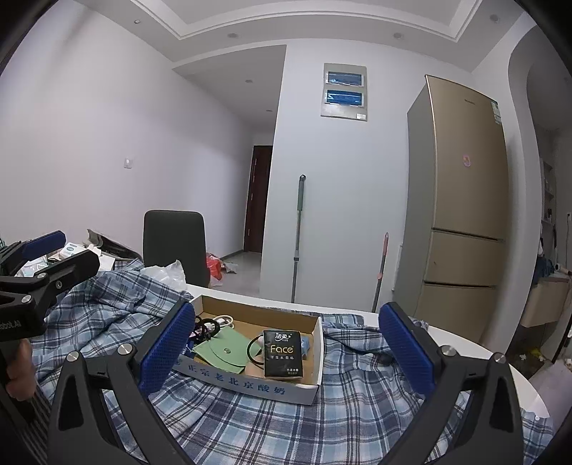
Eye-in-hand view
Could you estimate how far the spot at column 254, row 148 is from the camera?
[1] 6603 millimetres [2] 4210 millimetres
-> [2]
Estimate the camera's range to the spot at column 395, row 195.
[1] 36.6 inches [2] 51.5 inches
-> [2]
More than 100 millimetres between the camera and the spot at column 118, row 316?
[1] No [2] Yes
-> [2]
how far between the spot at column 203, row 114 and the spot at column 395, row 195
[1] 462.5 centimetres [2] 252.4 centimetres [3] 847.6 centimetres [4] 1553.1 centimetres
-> [2]
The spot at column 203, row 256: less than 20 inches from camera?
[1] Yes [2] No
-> [2]
